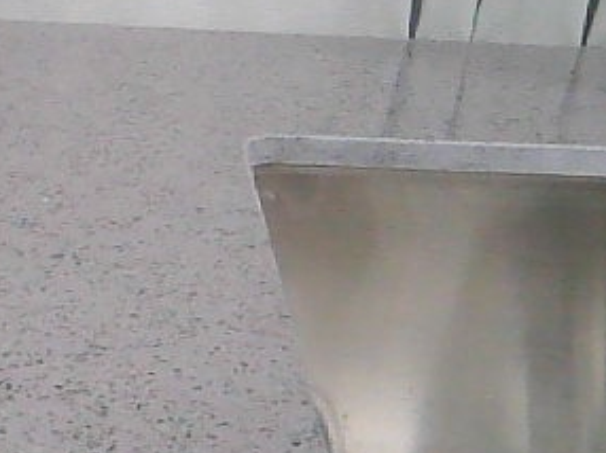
How far would I have to move to get from the point at (490, 79) to the point at (282, 305) in a straight line in mm?
305 mm.
Estimate depth: the point at (5, 189). Measure in mm.
415 mm.
Depth estimate for the point at (581, 384), please. Measure in mm.
592 mm.
I'd like to know which is nearer the camera: the point at (107, 284) or the point at (490, 79).
The point at (107, 284).
depth from camera for the point at (547, 195)
Measure in mm.
538 mm.
